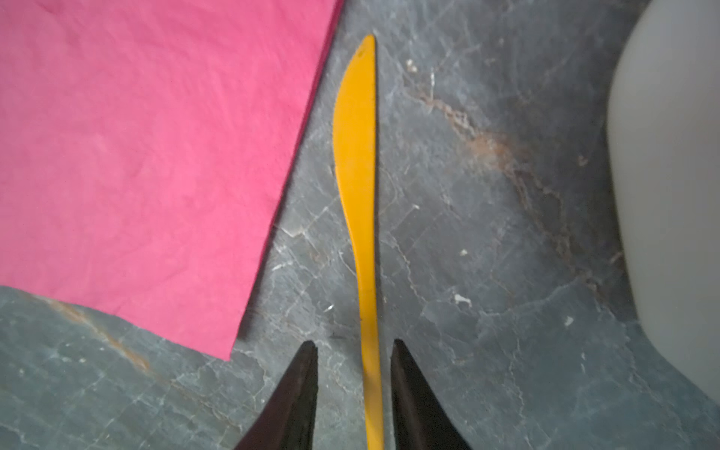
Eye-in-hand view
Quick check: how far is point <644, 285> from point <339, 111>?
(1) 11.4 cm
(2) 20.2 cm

(1) 11.4 cm

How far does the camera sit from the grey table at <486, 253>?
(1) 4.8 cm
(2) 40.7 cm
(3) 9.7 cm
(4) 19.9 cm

(3) 9.7 cm

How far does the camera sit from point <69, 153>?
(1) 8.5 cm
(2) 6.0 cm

(1) 8.5 cm

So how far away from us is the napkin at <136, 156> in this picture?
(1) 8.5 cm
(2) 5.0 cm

(1) 8.5 cm

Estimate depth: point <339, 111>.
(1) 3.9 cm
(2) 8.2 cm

(2) 8.2 cm

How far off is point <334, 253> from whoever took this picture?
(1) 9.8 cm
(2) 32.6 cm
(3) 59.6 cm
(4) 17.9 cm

(1) 9.8 cm

